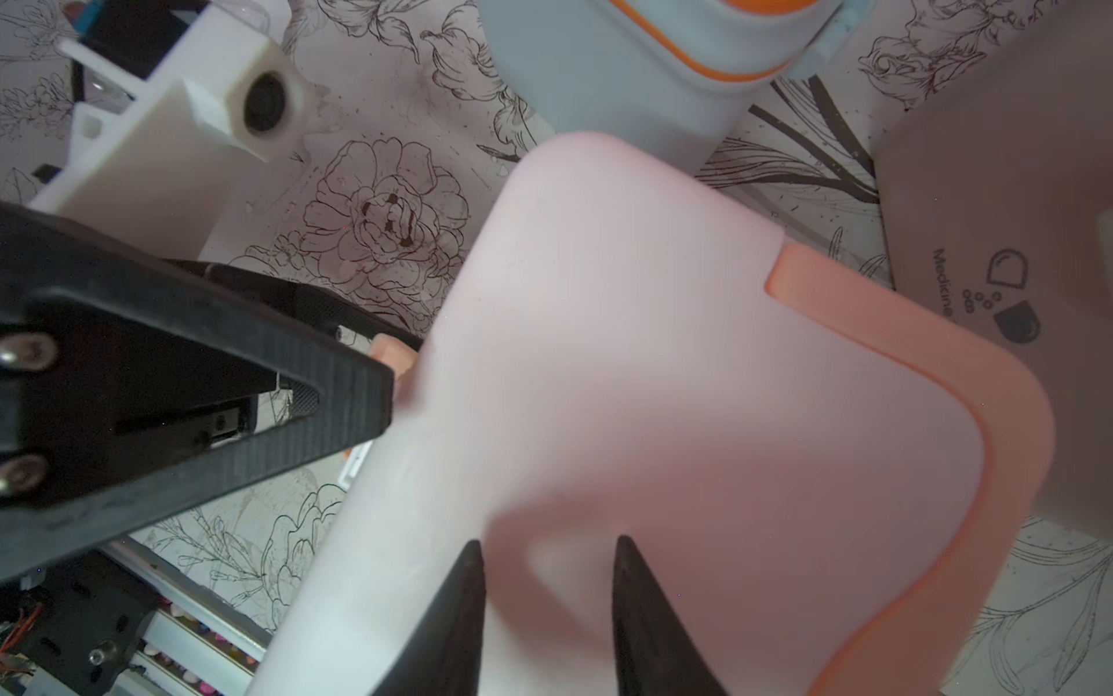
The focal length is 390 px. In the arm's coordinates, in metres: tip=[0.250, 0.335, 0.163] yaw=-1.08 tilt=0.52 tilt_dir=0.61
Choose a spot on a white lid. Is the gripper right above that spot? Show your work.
White lid: pixel (693, 392)
Where the gripper would land: (549, 558)
Gap right in the picture ≈ 0.035 m
Gap up in the picture ≈ 0.040 m
Picture right, in the arm's axes = (cos(yaw), sin(yaw)) = (cos(-1.08), sin(-1.08)) = (0.471, -0.882)
Picture up, in the arm's axes = (-sin(yaw), cos(yaw)) = (0.882, 0.471)
Move = gap right × picture right + gap up × picture up = 0.035 × (0.471, -0.882) + 0.040 × (0.882, 0.471) = (0.052, -0.012) m
Target = tip + move = (0.250, 0.335) + (0.052, -0.012) = (0.302, 0.323) m
Length of the move = √(0.052² + (-0.012)²) = 0.053 m
Lined up (within 0.02 m)? 0.053 ≥ 0.02, so no
